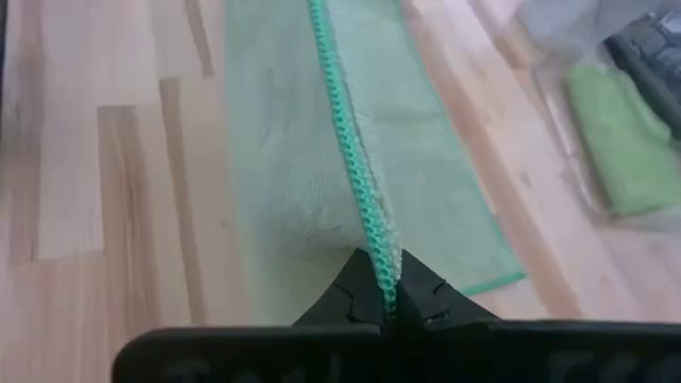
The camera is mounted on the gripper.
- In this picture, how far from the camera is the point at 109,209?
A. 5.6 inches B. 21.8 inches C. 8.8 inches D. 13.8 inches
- C
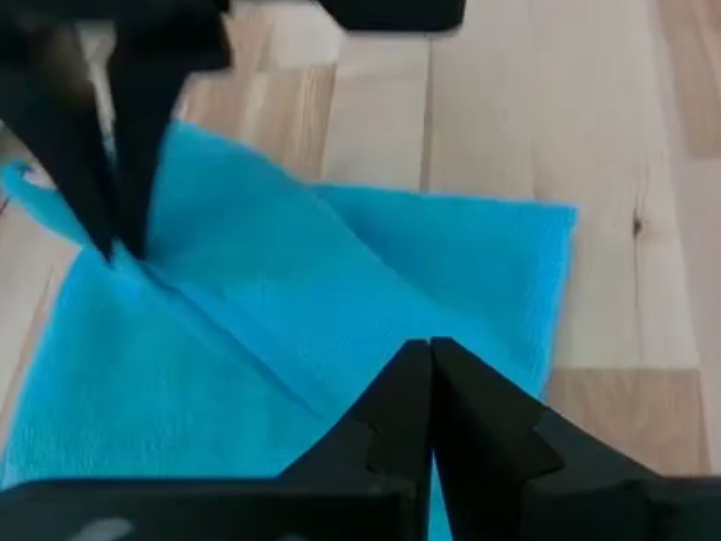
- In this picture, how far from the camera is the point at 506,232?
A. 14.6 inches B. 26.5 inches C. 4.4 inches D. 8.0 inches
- D
